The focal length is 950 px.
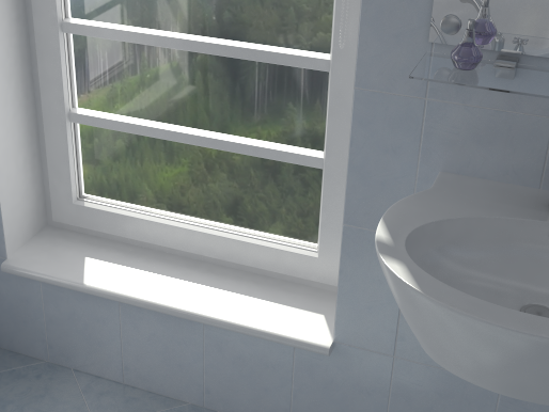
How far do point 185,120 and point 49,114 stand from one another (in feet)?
1.35

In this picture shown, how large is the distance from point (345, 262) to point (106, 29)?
33.8 inches

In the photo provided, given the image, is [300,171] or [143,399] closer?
[300,171]

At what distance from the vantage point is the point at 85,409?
2.58 m

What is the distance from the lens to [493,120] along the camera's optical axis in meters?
1.96

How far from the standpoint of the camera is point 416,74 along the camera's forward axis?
181cm

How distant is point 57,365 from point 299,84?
1.13 meters

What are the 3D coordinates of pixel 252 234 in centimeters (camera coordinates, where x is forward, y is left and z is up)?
(256, 6, -8)

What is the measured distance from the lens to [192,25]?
234cm

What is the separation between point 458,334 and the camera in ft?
5.35

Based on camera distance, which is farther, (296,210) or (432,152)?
(296,210)

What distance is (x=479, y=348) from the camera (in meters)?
1.62

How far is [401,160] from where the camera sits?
2.07 meters

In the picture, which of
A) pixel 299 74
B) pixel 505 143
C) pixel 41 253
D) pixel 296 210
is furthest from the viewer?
pixel 41 253

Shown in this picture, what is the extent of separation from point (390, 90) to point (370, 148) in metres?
0.14

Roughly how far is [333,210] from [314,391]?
47cm

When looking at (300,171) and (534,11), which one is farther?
(300,171)

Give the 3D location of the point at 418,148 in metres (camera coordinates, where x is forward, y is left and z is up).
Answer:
(2.05, -0.30, 0.12)

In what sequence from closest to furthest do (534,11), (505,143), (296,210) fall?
(534,11) < (505,143) < (296,210)

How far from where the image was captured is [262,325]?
2.40 metres

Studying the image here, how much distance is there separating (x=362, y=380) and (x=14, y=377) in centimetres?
103

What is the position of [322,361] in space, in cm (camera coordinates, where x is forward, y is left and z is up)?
(239, -12, -39)

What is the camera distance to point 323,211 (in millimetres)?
2427
